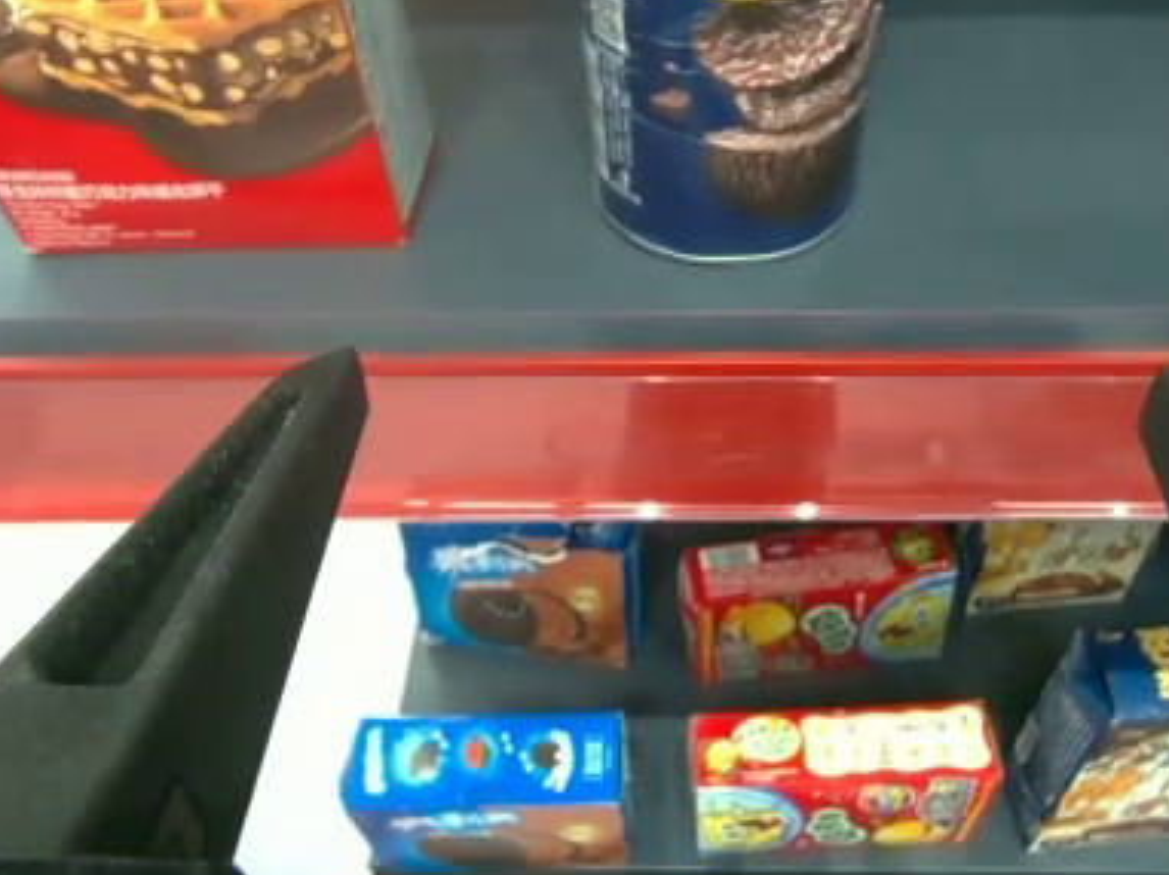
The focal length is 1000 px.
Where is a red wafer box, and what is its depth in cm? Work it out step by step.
Location: (818, 778)
Edge pixels: (697, 785), (999, 770)
Size in pixels = √((999 - 697)² + (785 - 770)²) = 302 px
True size ≈ 14.3 cm
Depth = focal length · true size / size in pixels = 1000 · 14.3 / 302 = 47.4 cm
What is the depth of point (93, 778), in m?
0.072
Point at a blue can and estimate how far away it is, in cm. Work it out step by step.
Location: (729, 74)
Edge pixels: (589, 74), (867, 74)
Size in pixels = 867 - 589 = 278 px
True size ≈ 5.9 cm
Depth = focal length · true size / size in pixels = 1000 · 5.9 / 278 = 21.2 cm
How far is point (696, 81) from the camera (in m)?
0.202
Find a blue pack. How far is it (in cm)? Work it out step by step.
Location: (472, 790)
Edge pixels: (344, 797), (622, 791)
Size in pixels = √((622 - 344)² + (797 - 791)²) = 278 px
True size ≈ 13.1 cm
Depth = focal length · true size / size in pixels = 1000 · 13.1 / 278 = 47.1 cm
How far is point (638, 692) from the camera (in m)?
0.575
